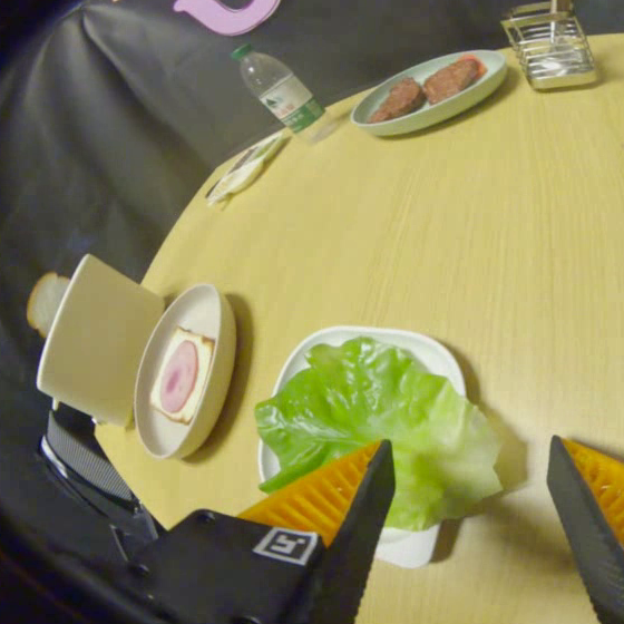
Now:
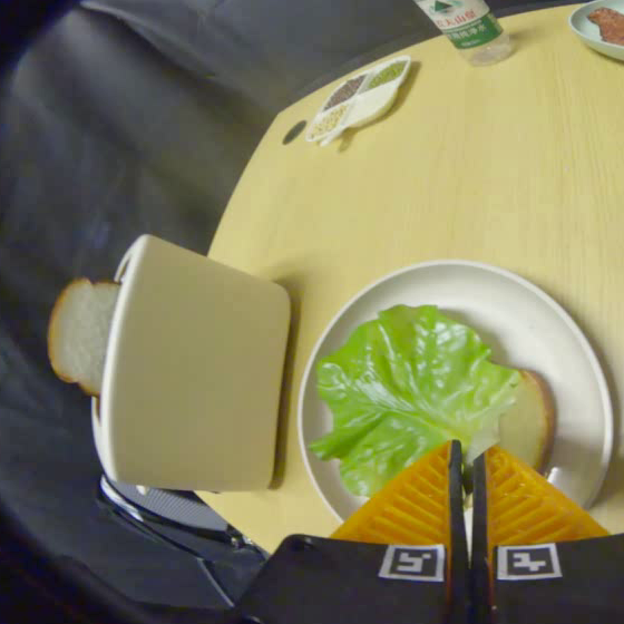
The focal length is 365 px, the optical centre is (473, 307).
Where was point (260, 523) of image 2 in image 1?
[130, 464]
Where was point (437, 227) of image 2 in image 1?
[228, 268]
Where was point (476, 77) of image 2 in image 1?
[305, 153]
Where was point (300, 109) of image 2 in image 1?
[222, 169]
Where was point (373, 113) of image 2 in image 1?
[243, 182]
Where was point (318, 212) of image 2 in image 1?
[196, 254]
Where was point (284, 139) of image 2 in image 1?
[206, 194]
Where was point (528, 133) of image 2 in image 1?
[290, 202]
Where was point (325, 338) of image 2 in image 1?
[160, 329]
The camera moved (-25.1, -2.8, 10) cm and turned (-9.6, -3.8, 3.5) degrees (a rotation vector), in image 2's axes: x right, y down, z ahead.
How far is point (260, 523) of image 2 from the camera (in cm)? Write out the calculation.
Match in image 1: (130, 464)
Lens distortion: too large to triangulate
Estimated depth: about 29.0 cm
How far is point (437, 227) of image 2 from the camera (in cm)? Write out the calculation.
Match in image 1: (228, 268)
Lens distortion: too large to triangulate
Estimated depth: about 28.0 cm
